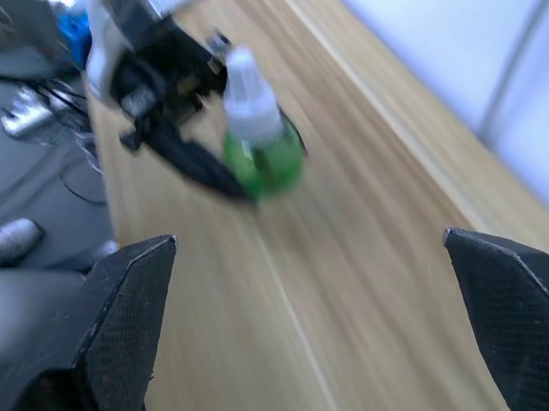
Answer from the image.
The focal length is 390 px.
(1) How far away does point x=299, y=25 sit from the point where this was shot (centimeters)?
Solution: 39.8
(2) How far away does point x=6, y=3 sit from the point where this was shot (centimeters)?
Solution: 24.0
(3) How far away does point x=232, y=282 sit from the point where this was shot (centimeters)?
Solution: 24.7
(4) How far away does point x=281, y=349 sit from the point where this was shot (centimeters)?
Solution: 22.1
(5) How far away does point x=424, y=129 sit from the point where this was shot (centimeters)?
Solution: 30.4
